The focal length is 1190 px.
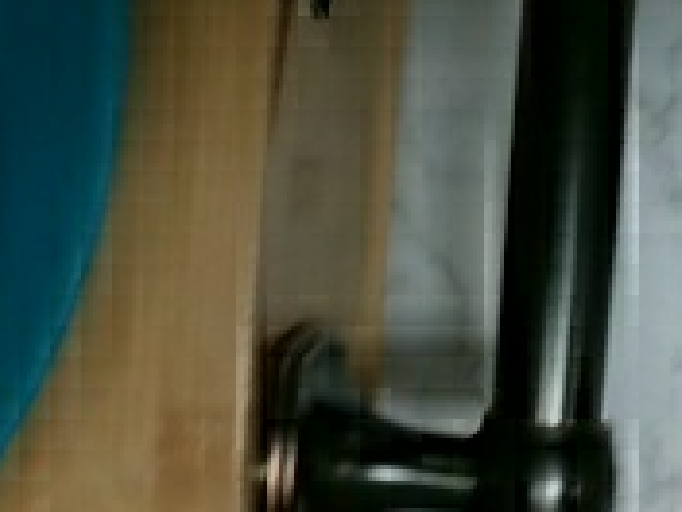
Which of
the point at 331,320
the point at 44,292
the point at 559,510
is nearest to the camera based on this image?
the point at 44,292

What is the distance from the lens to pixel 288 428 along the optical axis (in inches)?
8.37

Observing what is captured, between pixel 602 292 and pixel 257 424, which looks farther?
pixel 602 292

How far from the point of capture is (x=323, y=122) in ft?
0.767

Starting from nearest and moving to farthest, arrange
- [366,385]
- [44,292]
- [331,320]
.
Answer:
[44,292]
[331,320]
[366,385]

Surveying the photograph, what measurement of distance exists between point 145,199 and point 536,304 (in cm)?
7.5

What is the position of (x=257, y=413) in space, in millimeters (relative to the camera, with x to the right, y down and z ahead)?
(-14, 26, 199)

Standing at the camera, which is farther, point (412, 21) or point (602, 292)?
point (412, 21)

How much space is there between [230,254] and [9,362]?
3.7cm

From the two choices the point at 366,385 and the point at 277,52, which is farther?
the point at 366,385

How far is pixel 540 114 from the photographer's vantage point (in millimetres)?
220

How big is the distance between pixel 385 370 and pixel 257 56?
0.481 ft

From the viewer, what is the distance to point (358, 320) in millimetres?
285

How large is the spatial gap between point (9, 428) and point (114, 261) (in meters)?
0.033

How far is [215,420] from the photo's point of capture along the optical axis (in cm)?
19.3

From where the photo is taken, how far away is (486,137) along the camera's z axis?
313 mm

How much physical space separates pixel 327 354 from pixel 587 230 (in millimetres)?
56

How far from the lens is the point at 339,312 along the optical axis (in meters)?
0.261

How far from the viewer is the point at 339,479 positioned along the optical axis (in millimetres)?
221

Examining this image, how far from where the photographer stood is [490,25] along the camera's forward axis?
0.312 meters

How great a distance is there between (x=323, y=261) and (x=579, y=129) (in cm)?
5.8

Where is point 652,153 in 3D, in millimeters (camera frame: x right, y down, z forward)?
(80, -26, 303)

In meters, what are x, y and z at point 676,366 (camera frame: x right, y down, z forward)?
(0.086, 0.028, 0.303)
